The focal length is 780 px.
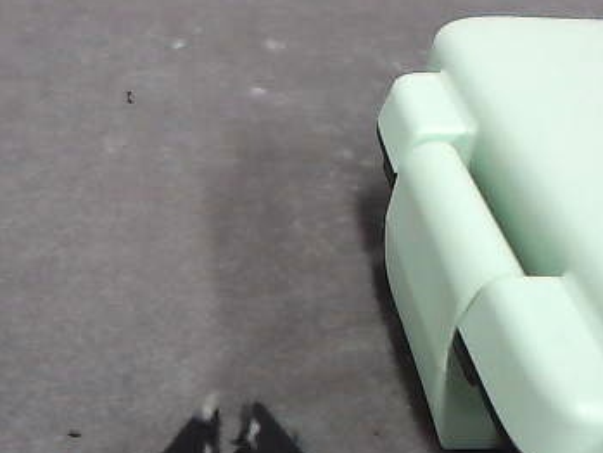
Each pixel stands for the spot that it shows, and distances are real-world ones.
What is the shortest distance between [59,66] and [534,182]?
0.333m

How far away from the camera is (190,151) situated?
407mm

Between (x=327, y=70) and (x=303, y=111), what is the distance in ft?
0.202

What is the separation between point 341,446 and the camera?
0.852 feet

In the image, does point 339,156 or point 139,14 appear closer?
point 339,156

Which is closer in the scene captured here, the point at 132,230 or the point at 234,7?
the point at 132,230

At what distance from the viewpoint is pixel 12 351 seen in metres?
0.280

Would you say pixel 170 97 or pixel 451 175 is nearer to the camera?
pixel 451 175

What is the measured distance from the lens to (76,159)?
39.1cm

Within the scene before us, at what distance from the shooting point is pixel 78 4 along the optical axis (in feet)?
1.863

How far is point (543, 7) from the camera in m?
0.615

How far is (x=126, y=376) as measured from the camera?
276 millimetres

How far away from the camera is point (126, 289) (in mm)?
314

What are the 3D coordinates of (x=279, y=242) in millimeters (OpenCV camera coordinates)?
(-10, 7, 349)

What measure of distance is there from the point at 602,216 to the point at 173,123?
263 mm

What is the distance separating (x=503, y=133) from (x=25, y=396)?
0.605ft

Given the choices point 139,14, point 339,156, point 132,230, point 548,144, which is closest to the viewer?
point 548,144

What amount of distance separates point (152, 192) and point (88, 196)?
1.19 inches

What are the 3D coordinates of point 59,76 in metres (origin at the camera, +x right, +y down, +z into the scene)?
(-0.146, -0.090, 0.466)

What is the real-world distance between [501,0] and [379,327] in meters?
0.396

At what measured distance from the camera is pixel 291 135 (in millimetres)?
429

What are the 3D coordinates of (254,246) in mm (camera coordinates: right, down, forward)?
(-21, 9, 345)

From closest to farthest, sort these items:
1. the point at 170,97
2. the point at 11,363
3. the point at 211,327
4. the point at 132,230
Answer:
the point at 11,363 < the point at 211,327 < the point at 132,230 < the point at 170,97
